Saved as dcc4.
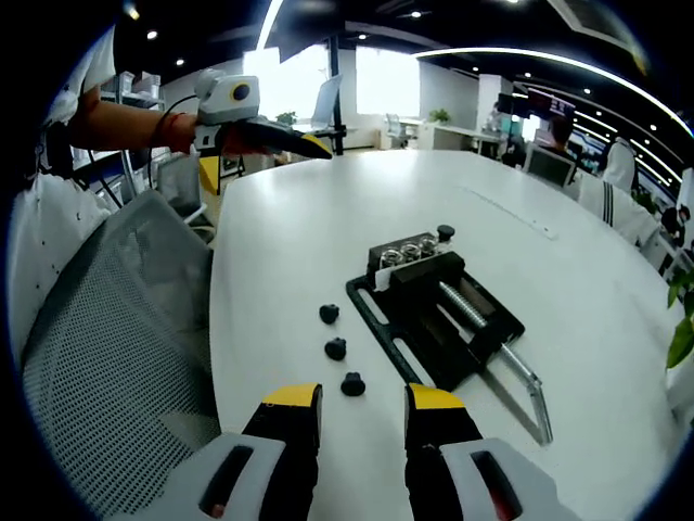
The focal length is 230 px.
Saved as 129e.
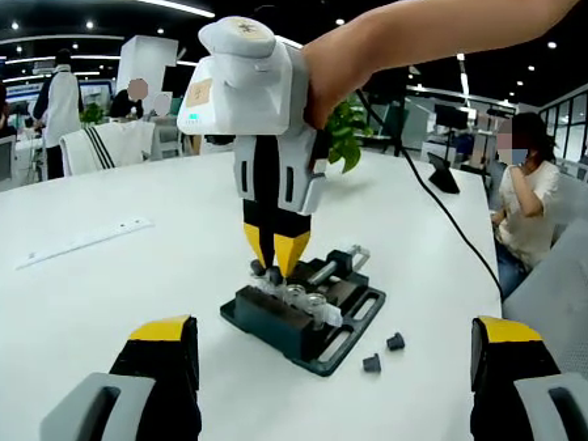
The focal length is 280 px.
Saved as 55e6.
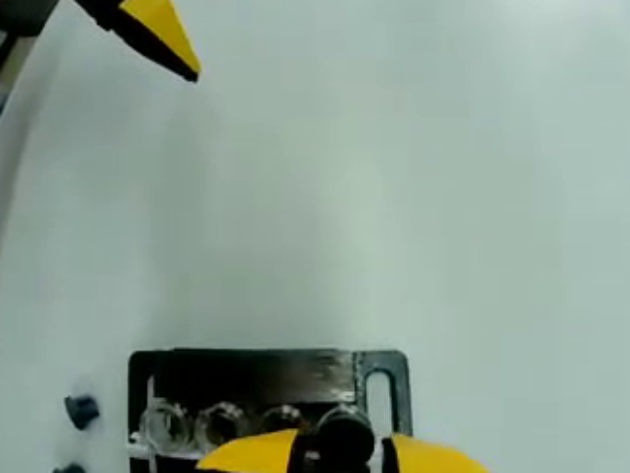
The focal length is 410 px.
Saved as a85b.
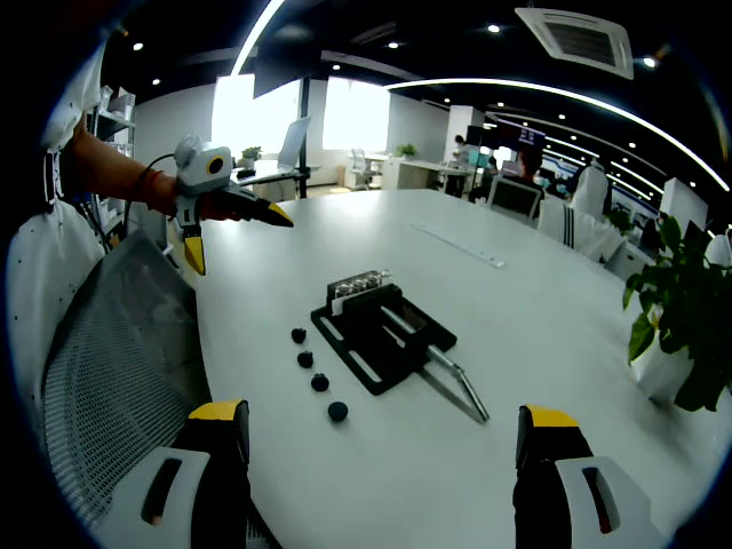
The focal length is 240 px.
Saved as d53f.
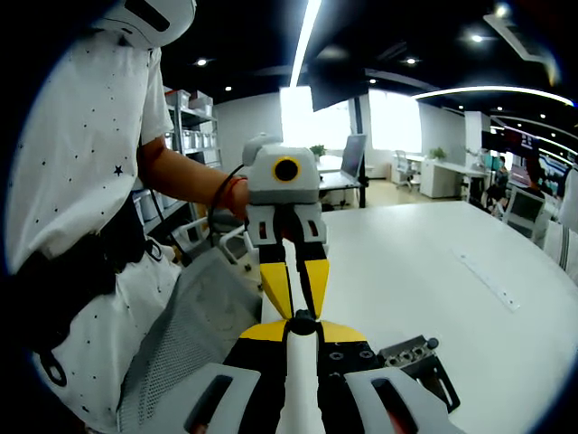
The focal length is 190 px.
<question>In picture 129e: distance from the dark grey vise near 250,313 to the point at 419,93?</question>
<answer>about 6.335 metres</answer>
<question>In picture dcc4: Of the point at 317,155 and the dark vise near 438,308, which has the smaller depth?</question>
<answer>the dark vise near 438,308</answer>
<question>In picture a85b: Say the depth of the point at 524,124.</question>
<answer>about 4.349 metres</answer>
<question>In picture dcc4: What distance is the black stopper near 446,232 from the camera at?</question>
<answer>about 0.217 metres</answer>
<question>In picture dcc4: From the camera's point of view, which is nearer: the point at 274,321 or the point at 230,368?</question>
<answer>the point at 230,368</answer>
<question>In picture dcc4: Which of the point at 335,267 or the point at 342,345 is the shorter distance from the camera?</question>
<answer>the point at 342,345</answer>
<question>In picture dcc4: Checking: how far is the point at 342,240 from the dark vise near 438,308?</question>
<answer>about 0.180 metres</answer>
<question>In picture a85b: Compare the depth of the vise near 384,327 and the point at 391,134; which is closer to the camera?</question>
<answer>the vise near 384,327</answer>
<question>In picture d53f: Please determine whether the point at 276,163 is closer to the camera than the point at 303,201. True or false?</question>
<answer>true</answer>
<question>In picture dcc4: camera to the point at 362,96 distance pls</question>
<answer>about 3.762 metres</answer>
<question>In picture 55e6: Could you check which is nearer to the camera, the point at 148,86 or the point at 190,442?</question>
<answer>the point at 190,442</answer>
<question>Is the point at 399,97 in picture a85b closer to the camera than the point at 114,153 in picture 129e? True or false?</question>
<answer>false</answer>
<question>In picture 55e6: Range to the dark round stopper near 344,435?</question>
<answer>about 0.120 metres</answer>
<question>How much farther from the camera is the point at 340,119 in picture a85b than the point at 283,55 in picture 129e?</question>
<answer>4.008 metres</answer>
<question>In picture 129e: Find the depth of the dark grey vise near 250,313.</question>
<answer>about 0.252 metres</answer>
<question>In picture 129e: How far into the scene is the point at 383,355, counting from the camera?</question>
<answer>about 0.241 metres</answer>
